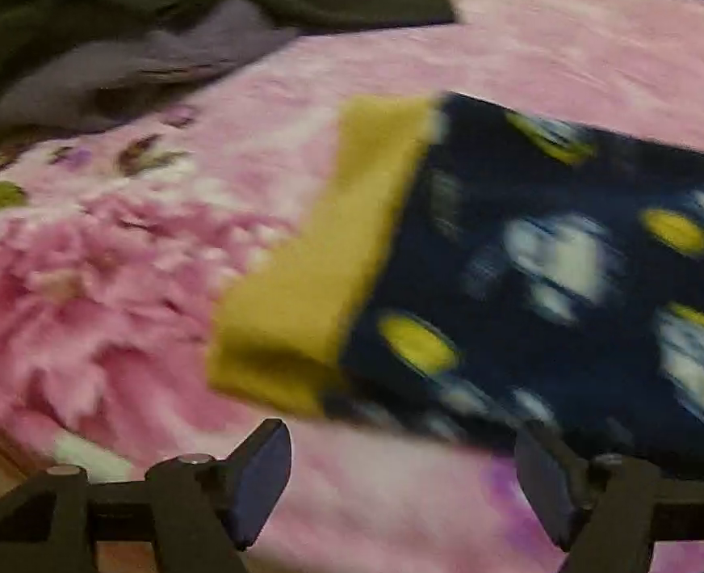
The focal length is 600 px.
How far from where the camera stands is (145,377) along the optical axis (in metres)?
0.284

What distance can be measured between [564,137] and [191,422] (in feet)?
0.809

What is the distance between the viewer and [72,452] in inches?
10.36

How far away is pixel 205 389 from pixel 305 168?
0.178 meters

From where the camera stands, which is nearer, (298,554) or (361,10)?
(298,554)

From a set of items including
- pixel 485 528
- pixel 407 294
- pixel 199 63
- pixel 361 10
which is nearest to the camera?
pixel 485 528

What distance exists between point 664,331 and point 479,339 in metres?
0.083

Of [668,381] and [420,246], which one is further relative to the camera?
[420,246]

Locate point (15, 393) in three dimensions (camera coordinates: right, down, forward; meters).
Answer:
(-0.182, 0.056, 0.287)

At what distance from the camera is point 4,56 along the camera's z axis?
0.438m

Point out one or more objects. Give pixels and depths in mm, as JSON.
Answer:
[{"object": "blanket", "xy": [52, 296], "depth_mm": 331}]

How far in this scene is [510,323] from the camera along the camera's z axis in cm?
25.0

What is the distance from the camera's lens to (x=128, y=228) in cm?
37.0

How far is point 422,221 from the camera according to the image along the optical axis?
28.2 cm

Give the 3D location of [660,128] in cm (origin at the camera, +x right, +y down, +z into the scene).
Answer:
(23.3, -12.1, 40.7)

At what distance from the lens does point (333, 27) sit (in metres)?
0.579

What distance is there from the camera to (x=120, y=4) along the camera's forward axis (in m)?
0.455

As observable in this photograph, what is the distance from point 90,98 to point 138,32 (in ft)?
0.229
